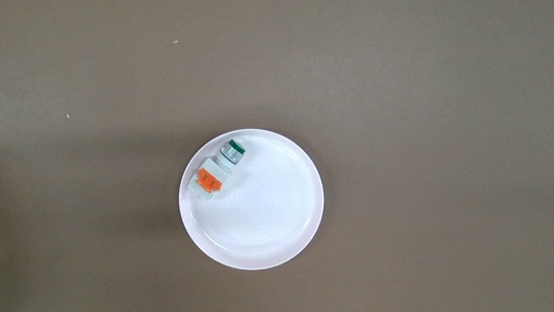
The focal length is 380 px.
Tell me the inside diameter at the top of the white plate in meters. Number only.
0.174
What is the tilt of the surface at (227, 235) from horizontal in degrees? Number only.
3
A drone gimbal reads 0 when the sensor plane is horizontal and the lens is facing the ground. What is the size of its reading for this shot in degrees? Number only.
6
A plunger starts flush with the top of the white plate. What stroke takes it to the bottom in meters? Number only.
0.015
